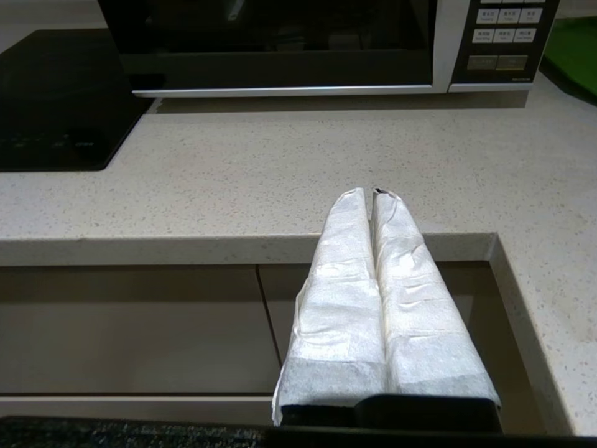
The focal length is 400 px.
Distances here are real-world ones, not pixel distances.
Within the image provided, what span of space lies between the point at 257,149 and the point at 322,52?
134mm

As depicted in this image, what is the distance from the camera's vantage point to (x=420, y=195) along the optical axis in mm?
373

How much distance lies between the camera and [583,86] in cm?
48.5

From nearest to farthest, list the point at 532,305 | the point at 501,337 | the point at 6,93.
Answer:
1. the point at 532,305
2. the point at 501,337
3. the point at 6,93

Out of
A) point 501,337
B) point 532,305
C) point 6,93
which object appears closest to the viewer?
point 532,305

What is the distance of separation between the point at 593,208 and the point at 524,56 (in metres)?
0.19

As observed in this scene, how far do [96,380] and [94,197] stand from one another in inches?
13.94

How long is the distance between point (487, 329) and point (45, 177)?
50.0 centimetres

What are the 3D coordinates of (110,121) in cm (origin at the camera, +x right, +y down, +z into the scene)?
(-23.0, -12.6, 50.8)

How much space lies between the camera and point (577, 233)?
0.33 m

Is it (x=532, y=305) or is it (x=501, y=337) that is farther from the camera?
(x=501, y=337)

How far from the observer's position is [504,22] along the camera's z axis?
0.40 meters

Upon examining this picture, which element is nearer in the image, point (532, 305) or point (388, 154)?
point (532, 305)

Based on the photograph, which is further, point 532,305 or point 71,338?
point 71,338

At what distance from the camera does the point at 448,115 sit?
0.47m

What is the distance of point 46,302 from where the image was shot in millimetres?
480

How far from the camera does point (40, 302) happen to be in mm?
481

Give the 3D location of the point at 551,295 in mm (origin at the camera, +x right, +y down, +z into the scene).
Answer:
(193, 55, 290)

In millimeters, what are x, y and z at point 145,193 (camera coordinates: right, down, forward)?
(-150, -30, 408)

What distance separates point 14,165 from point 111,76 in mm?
211

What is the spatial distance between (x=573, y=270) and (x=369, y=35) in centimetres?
31.2

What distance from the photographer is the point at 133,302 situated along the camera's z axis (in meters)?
0.47

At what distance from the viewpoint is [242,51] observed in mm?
461
